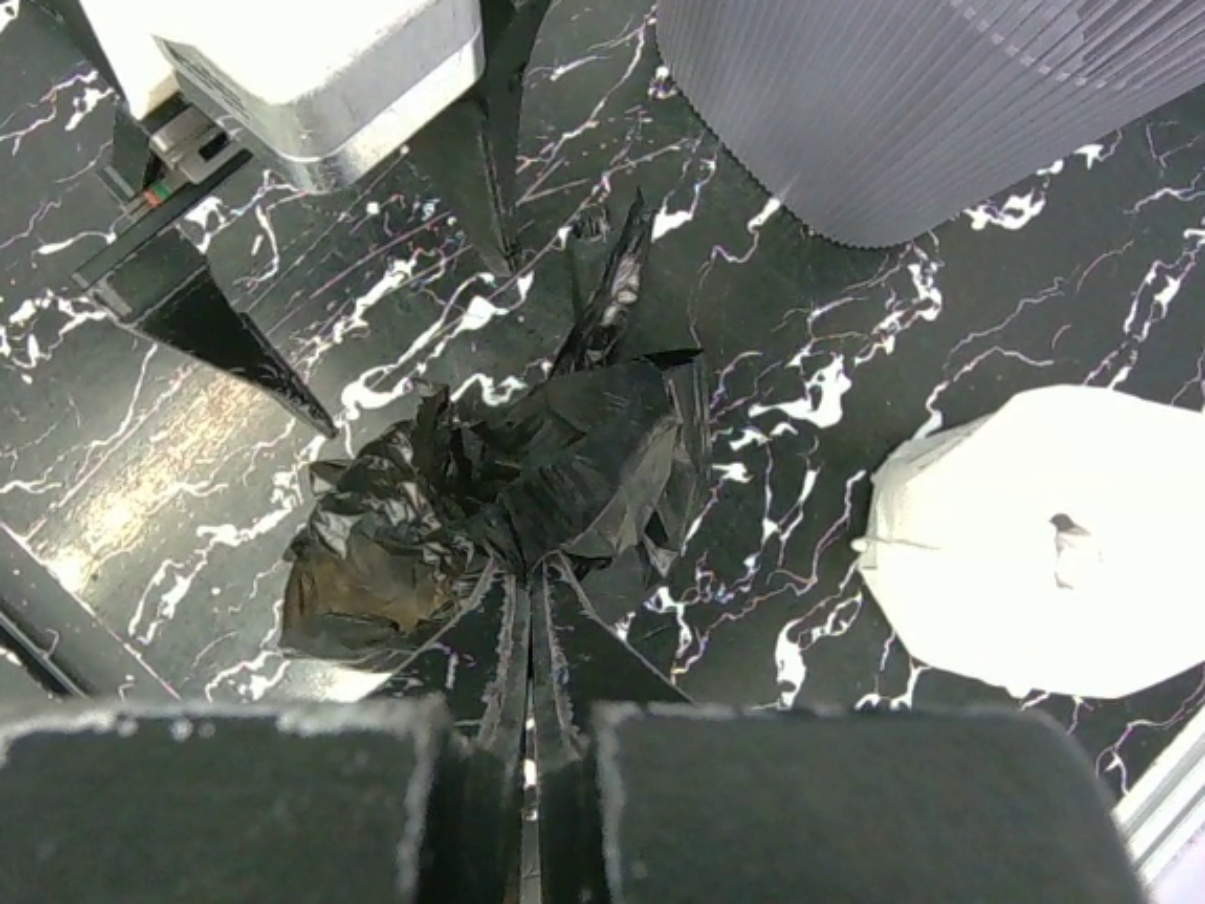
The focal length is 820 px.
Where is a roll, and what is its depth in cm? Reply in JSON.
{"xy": [1038, 550], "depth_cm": 34.6}
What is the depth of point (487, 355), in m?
0.436
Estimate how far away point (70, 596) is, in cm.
43.1
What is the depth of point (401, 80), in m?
0.128
